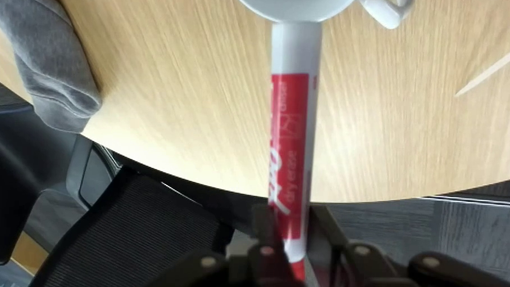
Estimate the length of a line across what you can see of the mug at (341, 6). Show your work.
Physical size ≈ 10.1 cm
Edge pixels: (246, 6), (411, 6)
Apparent size = 411 - 246 = 165 px
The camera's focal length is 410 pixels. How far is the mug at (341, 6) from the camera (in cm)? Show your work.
Depth = focal length · physical size / apparent size = 410 · 10.1 / 165 = 25.1 cm
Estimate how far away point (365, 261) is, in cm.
12.2
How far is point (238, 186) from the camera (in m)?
0.607
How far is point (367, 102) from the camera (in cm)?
40.7
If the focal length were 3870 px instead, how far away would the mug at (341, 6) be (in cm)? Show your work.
Depth = focal length · physical size / apparent size = 3870 · 10.1 / 165 = 236.9 cm
